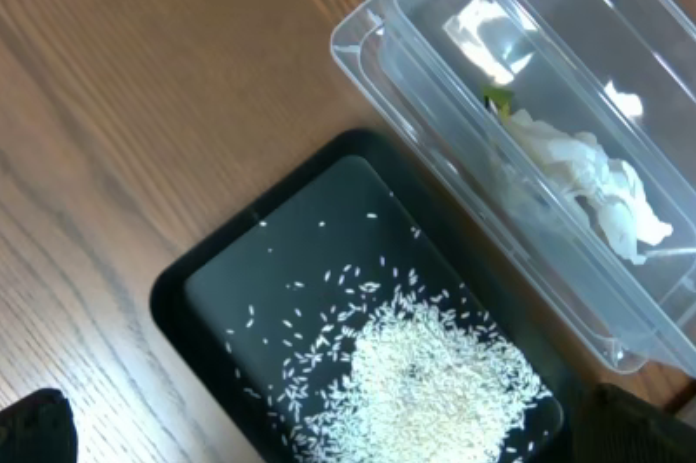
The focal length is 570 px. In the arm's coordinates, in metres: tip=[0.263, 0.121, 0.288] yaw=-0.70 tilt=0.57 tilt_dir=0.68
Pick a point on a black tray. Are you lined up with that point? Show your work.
Black tray: at (272, 249)
Going straight down, the gripper lands at: (266, 311)
Offset right in the picture ~ 0.003 m
Offset up in the picture ~ 0.043 m
Picture right, in the arm's axes = (cos(yaw), sin(yaw)) = (cos(-0.70), sin(-0.70)) = (0.765, -0.644)
Picture up, in the arm's axes = (-sin(yaw), cos(yaw)) = (0.644, 0.765)
Move = offset right * picture right + offset up * picture up = 0.003 * (0.765, -0.644) + 0.043 * (0.644, 0.765) = (0.030, 0.031) m
New position = tip + move = (0.263, 0.121) + (0.030, 0.031) = (0.293, 0.152) m
Length of the move = sqrt(0.030**2 + 0.031**2) = 0.043 m
Lined up (within 0.02 m)? 0.043 >= 0.02, so no
